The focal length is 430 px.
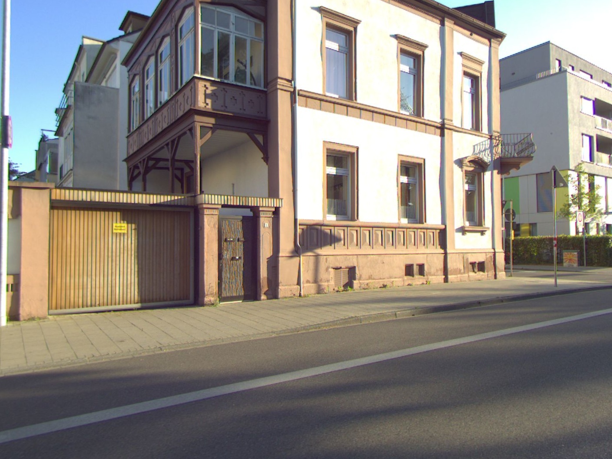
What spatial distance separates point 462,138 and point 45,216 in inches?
557

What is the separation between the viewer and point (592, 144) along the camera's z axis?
40.6 m

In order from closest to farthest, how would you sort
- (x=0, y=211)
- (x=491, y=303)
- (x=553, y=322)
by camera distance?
1. (x=0, y=211)
2. (x=553, y=322)
3. (x=491, y=303)

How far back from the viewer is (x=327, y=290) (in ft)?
40.1

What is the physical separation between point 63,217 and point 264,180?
524 centimetres

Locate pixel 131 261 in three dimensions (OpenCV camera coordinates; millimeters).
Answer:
(-3966, 689, 9460)

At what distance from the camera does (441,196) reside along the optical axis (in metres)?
15.7

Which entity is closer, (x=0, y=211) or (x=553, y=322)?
(x=0, y=211)

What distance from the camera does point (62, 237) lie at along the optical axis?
28.2 feet

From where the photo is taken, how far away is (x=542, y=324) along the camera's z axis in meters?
7.86

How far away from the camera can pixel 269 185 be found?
11555 millimetres

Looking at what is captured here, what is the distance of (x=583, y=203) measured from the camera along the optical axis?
29.0m

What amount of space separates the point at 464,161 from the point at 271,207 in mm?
8833

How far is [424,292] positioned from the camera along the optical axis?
11.9 m

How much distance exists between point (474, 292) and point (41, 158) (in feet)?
107

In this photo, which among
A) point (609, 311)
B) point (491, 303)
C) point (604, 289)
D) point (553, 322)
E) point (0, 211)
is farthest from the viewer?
point (604, 289)

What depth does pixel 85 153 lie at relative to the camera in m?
18.7

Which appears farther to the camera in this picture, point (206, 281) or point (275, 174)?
point (275, 174)

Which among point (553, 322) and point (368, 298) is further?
point (368, 298)

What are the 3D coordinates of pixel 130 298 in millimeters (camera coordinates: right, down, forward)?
(-3962, 1499, 9378)

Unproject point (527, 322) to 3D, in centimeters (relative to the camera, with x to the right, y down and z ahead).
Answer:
(396, 161, 801)

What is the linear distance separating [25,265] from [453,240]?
13.5 m

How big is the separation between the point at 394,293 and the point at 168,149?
7.35 metres
